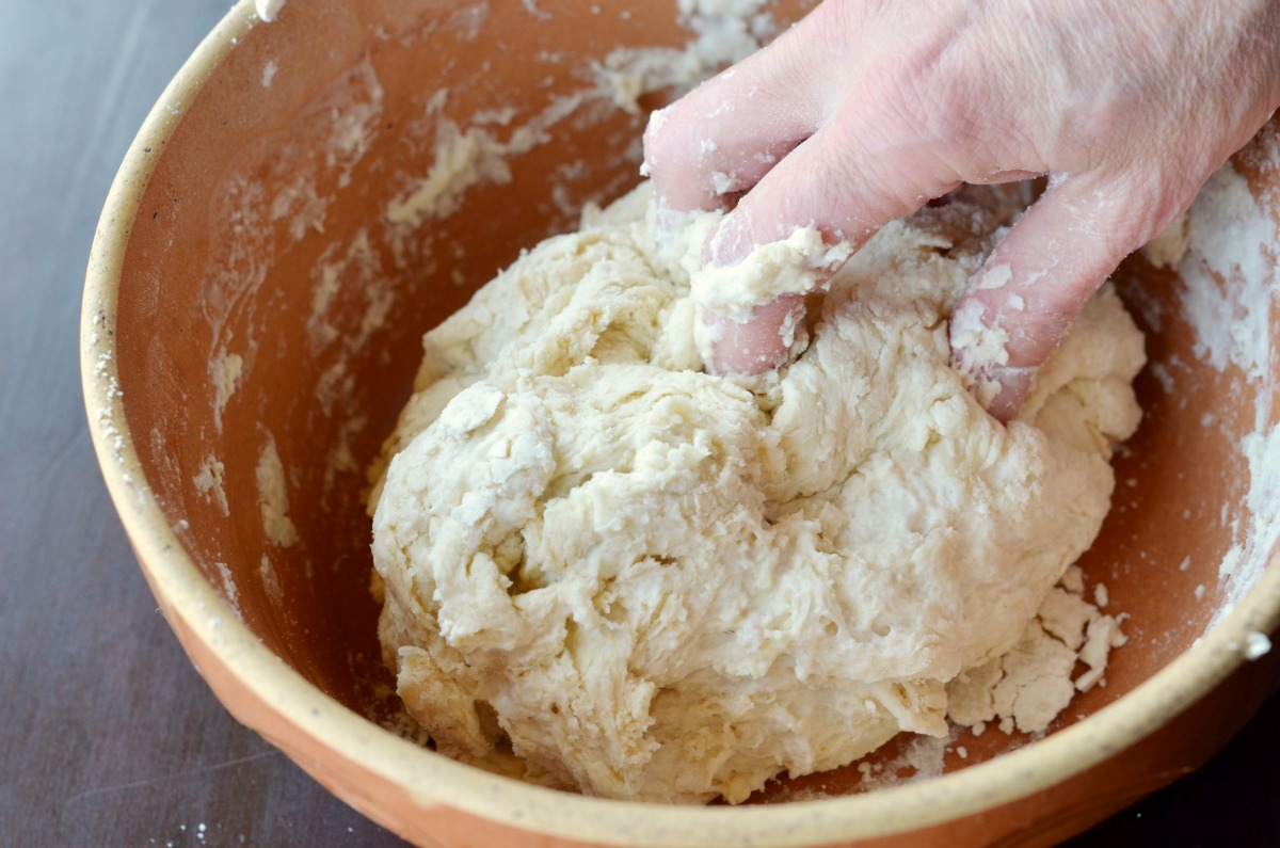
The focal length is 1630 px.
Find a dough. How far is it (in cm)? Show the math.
Pixel: (723, 511)
Opposite edges: (378, 588), (1133, 415)
Apparent size = sqrt((1133 - 378)**2 + (588 - 415)**2) = 775 px
Physical size ~ 17.5 cm
Depth = focal length * physical size / apparent size = 1630 * 17.5 / 775 = 36.8 cm
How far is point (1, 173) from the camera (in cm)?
47.0
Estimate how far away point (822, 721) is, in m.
0.373
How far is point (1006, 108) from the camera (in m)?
0.331
